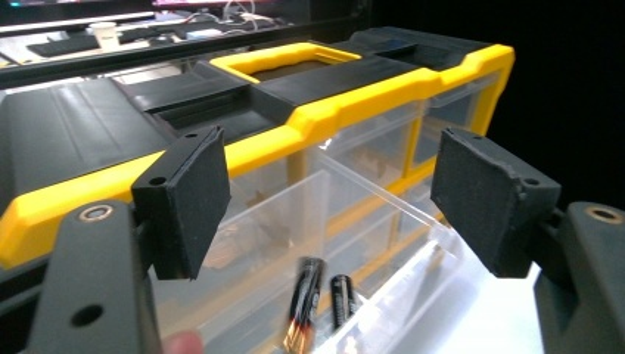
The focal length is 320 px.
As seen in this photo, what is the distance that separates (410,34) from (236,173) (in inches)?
11.45

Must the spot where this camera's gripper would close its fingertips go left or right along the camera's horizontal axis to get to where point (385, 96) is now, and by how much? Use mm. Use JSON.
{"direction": "right", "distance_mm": 44}

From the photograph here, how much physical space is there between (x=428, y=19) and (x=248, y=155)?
107.3 centimetres

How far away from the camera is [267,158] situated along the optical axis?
0.162m

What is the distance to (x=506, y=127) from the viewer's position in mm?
908

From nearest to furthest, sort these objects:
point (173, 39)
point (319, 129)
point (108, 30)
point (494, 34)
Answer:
point (319, 129), point (494, 34), point (108, 30), point (173, 39)

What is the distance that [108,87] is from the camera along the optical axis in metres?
0.210

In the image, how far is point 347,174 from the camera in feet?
0.554

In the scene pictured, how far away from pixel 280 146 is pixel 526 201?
11.5 centimetres

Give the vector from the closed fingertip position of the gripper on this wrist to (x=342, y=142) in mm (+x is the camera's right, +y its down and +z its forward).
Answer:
(14, -17, 90)

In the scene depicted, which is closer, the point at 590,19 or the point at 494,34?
the point at 590,19

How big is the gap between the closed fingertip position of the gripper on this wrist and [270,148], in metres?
0.062

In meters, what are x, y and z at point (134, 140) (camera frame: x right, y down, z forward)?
(-0.083, -0.017, 0.149)

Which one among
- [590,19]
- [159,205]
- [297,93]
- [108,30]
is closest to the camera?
[159,205]

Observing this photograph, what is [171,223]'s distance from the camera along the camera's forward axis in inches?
3.12

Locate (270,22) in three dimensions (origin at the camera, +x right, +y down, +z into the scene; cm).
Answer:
(-18.3, -67.7, 139.9)

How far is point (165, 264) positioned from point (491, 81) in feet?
1.071

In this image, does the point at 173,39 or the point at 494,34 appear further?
the point at 173,39

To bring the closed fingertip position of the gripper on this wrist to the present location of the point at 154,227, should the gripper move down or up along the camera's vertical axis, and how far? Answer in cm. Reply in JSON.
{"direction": "down", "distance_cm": 1.7}

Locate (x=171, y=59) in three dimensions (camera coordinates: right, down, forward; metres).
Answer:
(-0.396, -0.331, 0.898)

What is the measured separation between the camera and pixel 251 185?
0.179 metres

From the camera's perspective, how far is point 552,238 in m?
0.074

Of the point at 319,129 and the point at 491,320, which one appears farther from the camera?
the point at 491,320

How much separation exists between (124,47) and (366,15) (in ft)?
2.869

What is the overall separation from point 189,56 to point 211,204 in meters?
0.959

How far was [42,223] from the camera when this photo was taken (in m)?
0.108

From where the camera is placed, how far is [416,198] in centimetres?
31.3
